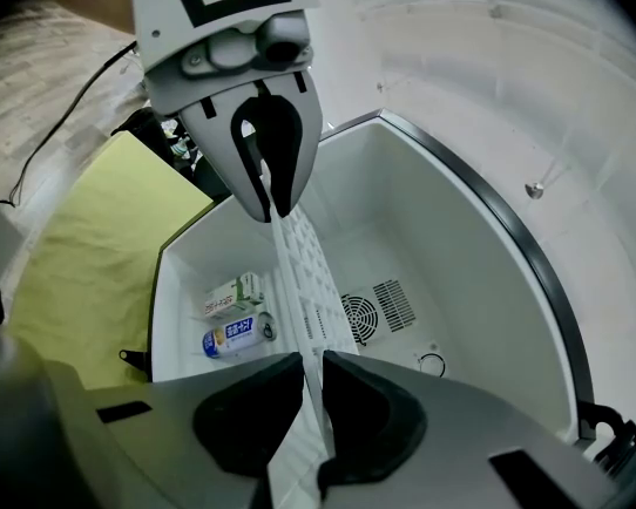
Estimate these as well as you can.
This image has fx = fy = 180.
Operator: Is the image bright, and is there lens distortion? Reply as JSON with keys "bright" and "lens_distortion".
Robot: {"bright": true, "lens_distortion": true}
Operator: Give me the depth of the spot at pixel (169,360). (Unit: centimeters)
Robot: 19.1cm
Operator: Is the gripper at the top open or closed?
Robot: The gripper at the top is nearly closed, with its fingertips close together at the white divider.
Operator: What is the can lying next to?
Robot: The can is lying next to a small green-and-white carton.
